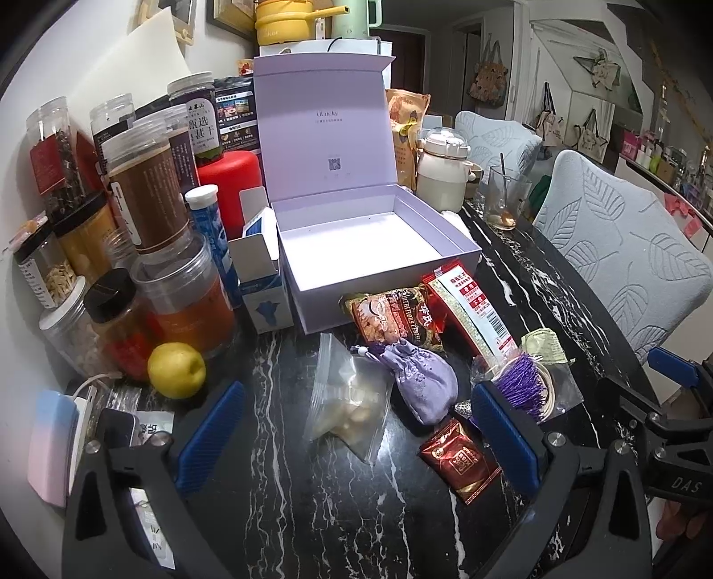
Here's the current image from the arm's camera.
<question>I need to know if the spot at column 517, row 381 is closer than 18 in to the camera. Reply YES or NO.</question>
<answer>YES.</answer>
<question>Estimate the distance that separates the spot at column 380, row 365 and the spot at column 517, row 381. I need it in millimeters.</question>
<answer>The spot at column 380, row 365 and the spot at column 517, row 381 are 123 mm apart.</answer>
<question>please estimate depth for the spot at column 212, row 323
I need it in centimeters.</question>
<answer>Looking through the camera, the spot at column 212, row 323 is about 23.4 cm away.</answer>
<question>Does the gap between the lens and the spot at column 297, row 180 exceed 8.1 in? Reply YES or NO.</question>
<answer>YES.</answer>
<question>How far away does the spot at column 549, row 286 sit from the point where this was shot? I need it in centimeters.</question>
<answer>The distance between the lens and the spot at column 549, row 286 is 34.6 cm.</answer>
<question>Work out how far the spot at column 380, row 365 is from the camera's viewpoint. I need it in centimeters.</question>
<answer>The spot at column 380, row 365 lies at roughly 21.4 cm from the camera.</answer>
